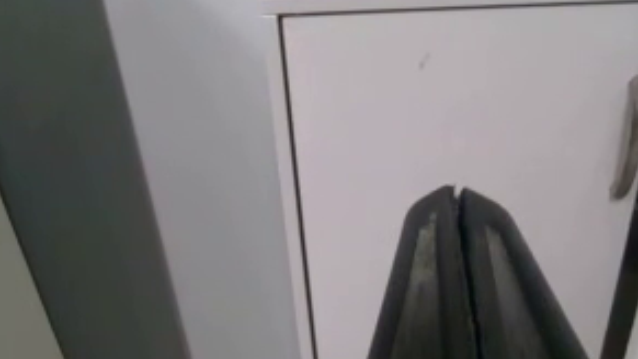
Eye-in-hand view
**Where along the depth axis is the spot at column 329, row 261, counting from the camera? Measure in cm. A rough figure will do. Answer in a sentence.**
Measured from the camera, the spot at column 329, row 261 is 51 centimetres away.

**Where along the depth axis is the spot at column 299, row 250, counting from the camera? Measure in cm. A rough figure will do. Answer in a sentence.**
Measured from the camera, the spot at column 299, row 250 is 51 centimetres away.

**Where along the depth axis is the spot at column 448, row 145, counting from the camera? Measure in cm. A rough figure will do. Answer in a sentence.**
Measured from the camera, the spot at column 448, row 145 is 47 centimetres away.

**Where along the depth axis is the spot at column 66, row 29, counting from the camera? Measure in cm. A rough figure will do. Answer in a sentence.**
Measured from the camera, the spot at column 66, row 29 is 59 centimetres away.

